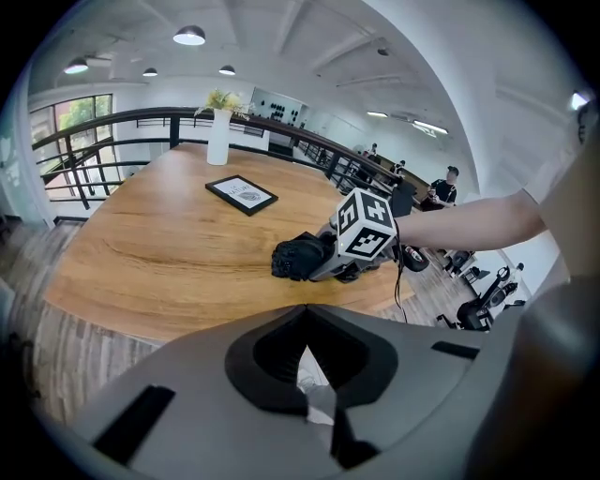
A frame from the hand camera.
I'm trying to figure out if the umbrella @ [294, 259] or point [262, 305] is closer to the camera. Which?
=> point [262, 305]
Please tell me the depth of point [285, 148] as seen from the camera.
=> ~5.516 m
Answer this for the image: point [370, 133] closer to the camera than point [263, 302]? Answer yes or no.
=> no
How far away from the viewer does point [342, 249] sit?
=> ~0.200 m
